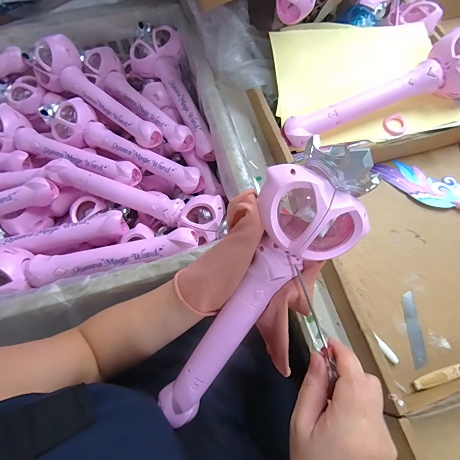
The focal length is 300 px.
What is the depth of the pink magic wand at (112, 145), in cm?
58.6
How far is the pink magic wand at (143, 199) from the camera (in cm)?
51.9
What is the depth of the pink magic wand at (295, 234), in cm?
30.4
